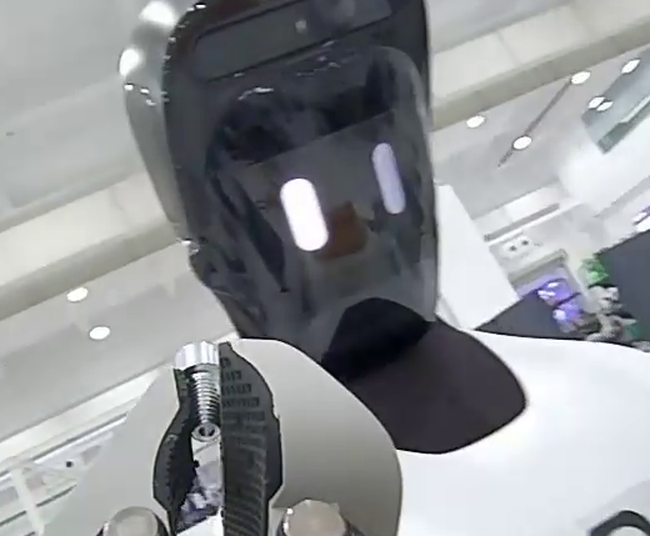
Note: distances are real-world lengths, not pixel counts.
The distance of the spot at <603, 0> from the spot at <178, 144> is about 7449 mm.
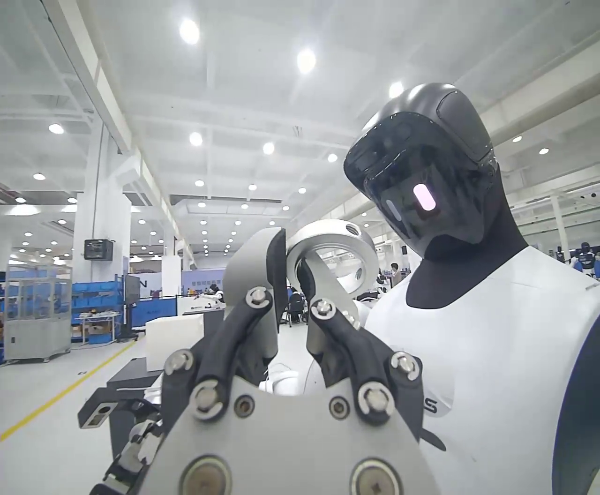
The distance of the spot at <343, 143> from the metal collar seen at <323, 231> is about 5709 mm.
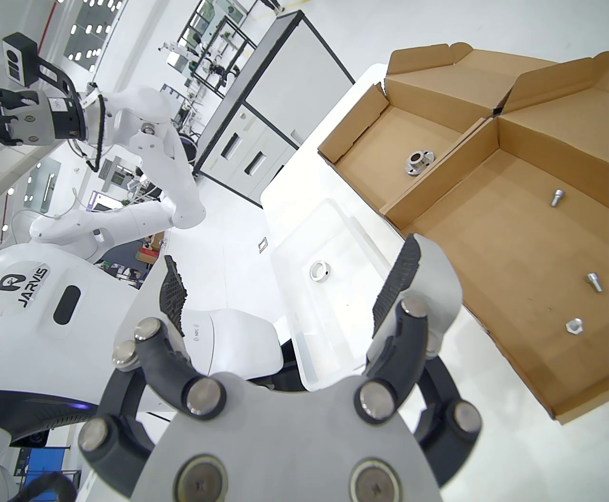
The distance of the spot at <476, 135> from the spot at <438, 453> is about 421 mm.
